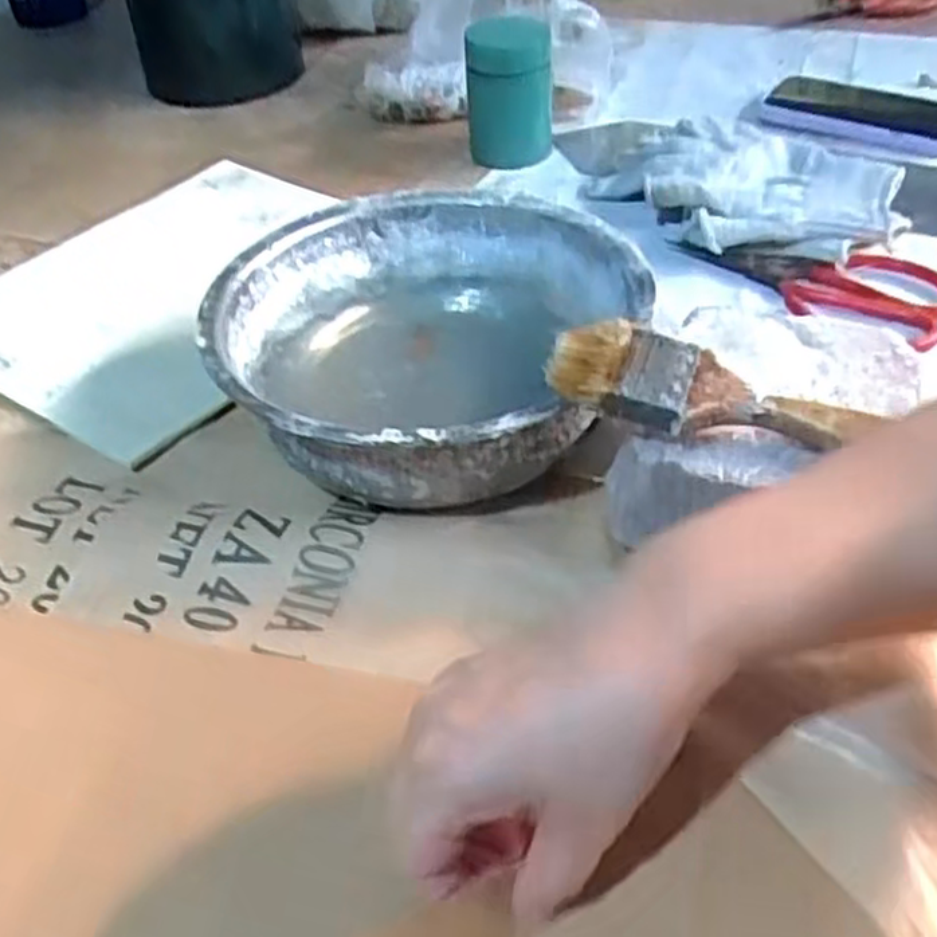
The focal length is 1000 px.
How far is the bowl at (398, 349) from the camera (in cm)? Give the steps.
Edges: (196, 320), (648, 320)
Physical size ≈ 23.4 cm
Size in pixels = 648 − 196 = 452 px
Distance = focal length × physical size ÷ size in pixels = 1000 × 23.4 ÷ 452 = 51.8 cm
